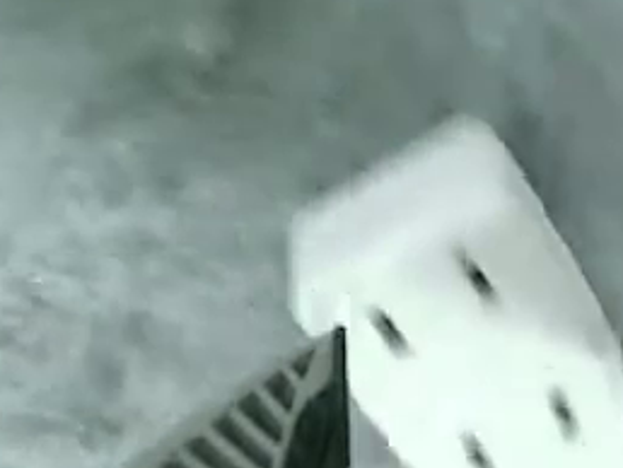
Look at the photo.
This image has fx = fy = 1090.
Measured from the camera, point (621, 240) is 14.9 cm away.
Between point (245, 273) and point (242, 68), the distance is 3.0 cm.
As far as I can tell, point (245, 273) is 15.9 cm from the camera.
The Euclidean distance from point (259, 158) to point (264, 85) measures 1.0 cm.
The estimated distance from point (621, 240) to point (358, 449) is 5.2 cm.
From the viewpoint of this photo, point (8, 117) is 15.5 cm away.
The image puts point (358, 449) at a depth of 16.9 cm.
